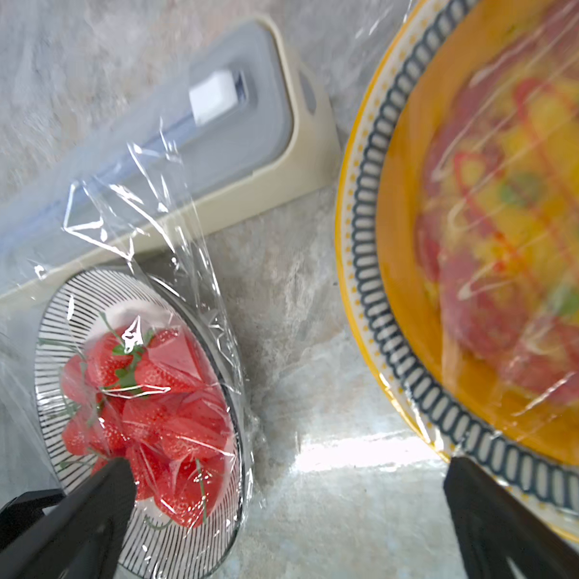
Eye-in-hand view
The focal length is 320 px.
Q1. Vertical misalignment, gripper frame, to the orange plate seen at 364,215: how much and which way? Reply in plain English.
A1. On the wrist cam picture, the orange plate seen at 364,215 is away from where the fingers aim, vertically, by 6.1 cm up.

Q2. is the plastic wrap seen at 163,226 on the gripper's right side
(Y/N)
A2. N.

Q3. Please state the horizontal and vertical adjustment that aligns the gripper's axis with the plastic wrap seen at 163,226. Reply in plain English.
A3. To line the gripper up with the plastic wrap seen at 163,226 in its own frame, it should move 7.1 cm left and 3.9 cm up.

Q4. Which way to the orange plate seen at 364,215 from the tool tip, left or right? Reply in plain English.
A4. With respect to the fingers, the orange plate seen at 364,215 is located on the right.

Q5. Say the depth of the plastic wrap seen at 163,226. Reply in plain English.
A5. The plastic wrap seen at 163,226 lies at roughly 17.2 cm from the camera.

